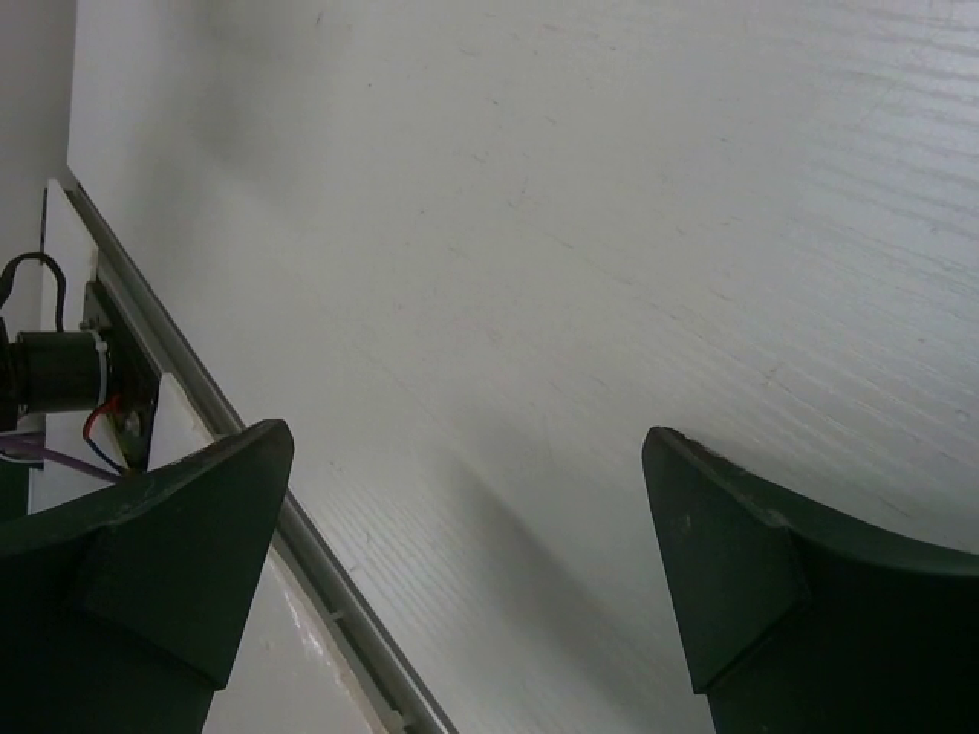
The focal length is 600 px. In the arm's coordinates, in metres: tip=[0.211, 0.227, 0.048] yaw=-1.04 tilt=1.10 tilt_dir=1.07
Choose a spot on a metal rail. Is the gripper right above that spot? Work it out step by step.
Metal rail: pixel (199, 398)
Going straight down, the gripper lands at: (555, 432)
Offset right in the image: about -0.287 m
Offset up in the image: about -0.002 m
Image right, in the arm's axes = (cos(yaw), sin(yaw)) = (cos(-1.04), sin(-1.04)) = (0.506, -0.862)
Image up, in the arm's axes = (-sin(yaw), cos(yaw)) = (0.862, 0.506)
Move = offset right * image right + offset up * image up = -0.287 * (0.506, -0.862) + (-0.002) * (0.862, 0.506) = (-0.147, 0.246) m
Target = tip + move = (0.211, 0.227) + (-0.147, 0.246) = (0.064, 0.473) m
Length of the move = sqrt((-0.147)^2 + 0.246^2) = 0.287 m
Lined up (within 0.02 m)? 0.287 >= 0.02, so no
